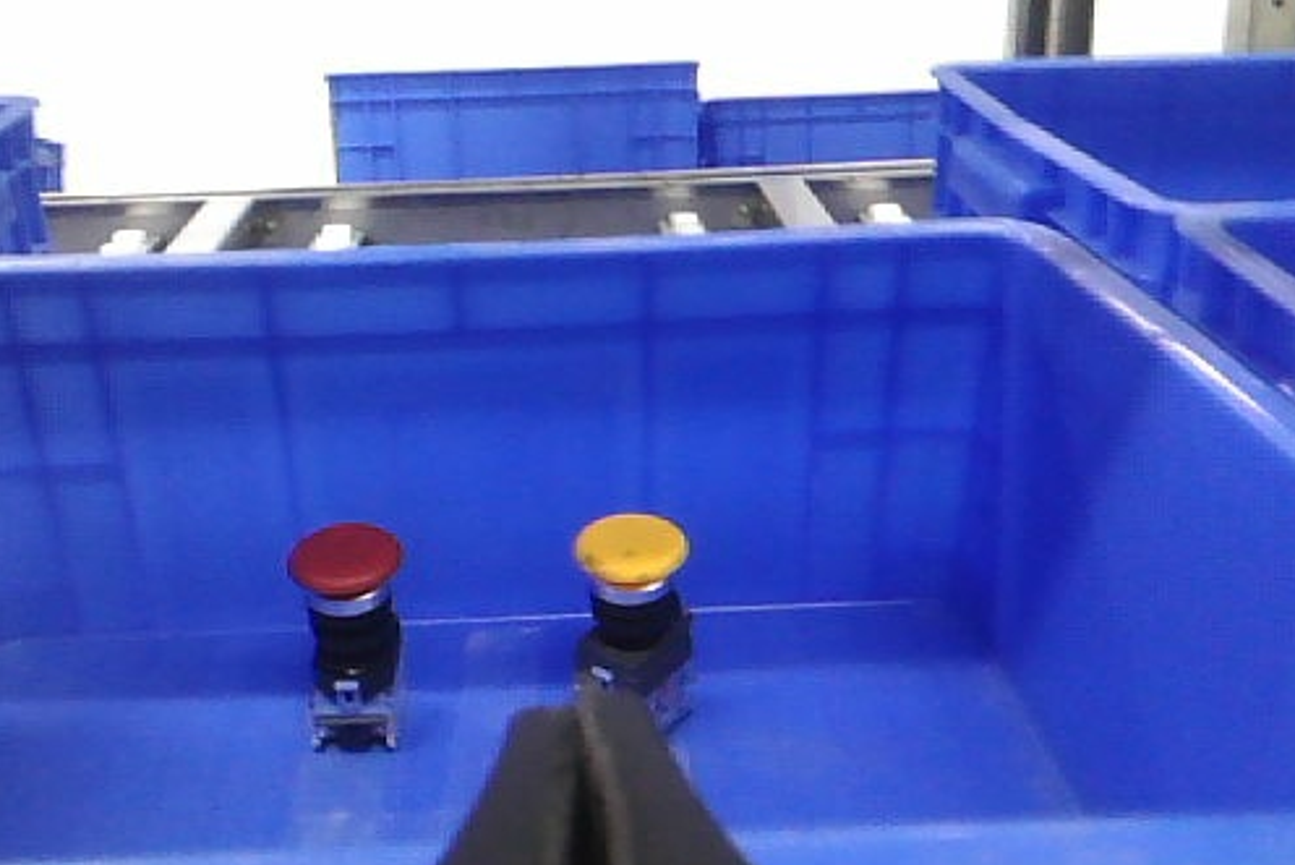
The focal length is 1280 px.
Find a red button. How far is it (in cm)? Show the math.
Position in the image: (351, 563)
Opposite edges: (288, 561), (403, 561)
Apparent size = 403 - 288 = 115 px
Actual size ~ 3.9 cm
Depth = focal length * actual size / apparent size = 1280 * 3.9 / 115 = 43.4 cm
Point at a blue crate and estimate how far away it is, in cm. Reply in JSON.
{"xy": [1191, 858], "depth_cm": 18.5}
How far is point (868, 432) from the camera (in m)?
0.497
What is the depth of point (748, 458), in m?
0.501
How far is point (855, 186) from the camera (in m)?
1.149
